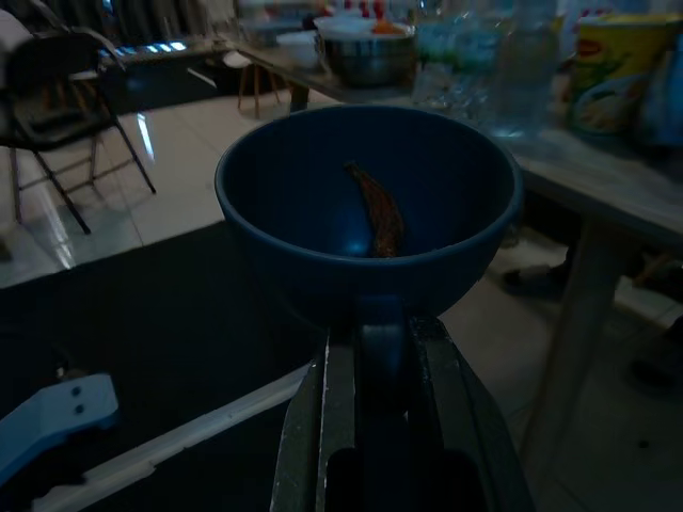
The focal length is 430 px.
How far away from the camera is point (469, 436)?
0.222 ft

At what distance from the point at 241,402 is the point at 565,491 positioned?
695 millimetres

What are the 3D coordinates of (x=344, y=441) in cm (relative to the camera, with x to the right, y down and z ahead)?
(0.1, 2.9, 6.6)

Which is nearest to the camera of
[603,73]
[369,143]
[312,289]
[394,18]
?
[312,289]

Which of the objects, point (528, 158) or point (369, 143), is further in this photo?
point (528, 158)

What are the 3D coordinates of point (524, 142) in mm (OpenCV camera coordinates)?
(197, -117, 462)

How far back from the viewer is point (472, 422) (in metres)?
0.070

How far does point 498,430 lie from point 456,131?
107 millimetres

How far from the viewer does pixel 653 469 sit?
0.841m

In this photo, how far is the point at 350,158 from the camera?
174 millimetres

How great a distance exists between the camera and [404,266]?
0.315 ft

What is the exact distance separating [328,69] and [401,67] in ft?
0.436

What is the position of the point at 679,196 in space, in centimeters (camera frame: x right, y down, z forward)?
(27.8, -4.5, 35.4)

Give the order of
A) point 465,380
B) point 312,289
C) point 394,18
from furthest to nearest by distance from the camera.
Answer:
1. point 394,18
2. point 312,289
3. point 465,380

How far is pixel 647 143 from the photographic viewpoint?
1.368ft

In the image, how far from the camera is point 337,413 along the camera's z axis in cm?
6.9

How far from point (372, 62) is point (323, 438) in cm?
68.3

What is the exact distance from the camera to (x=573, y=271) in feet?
1.565

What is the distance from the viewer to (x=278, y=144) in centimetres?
15.7

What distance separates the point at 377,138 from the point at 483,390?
0.116 metres

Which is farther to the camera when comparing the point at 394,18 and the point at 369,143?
the point at 394,18

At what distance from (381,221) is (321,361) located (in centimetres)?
10.1
